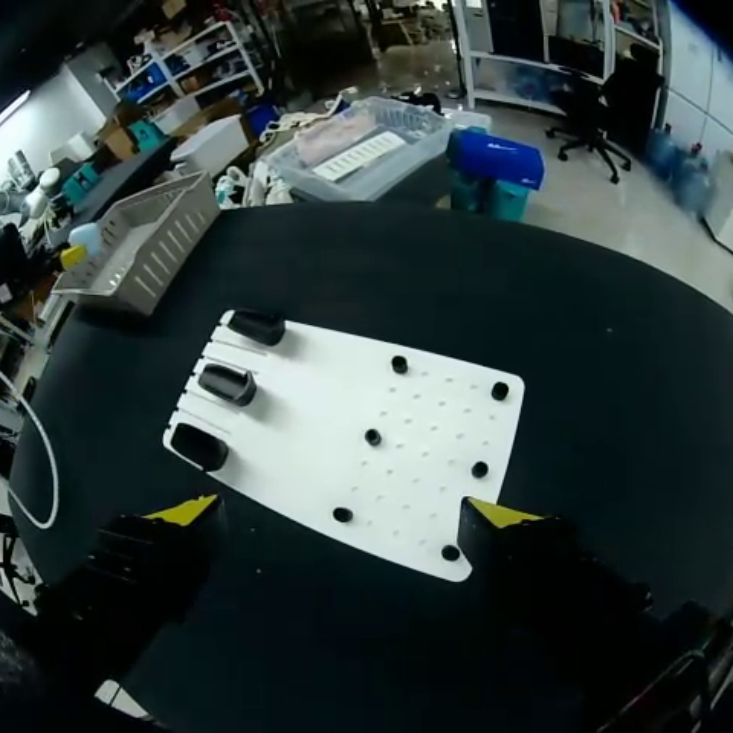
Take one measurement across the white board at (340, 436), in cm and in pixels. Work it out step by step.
Physical size: about 15.6 cm
Endpoints: (310, 527), (372, 341)
Size in the image = sqrt((372 - 310)^2 + (527 - 341)^2) = 196 px
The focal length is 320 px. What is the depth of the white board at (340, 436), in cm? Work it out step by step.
Depth = focal length * physical size / size in the image = 320 * 15.6 / 196 = 25.5 cm
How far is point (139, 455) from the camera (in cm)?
29.8
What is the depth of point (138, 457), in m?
0.30
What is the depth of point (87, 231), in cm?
29.6
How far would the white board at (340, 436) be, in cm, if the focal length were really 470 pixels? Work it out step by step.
Depth = focal length * physical size / size in the image = 470 * 15.6 / 196 = 37.4 cm
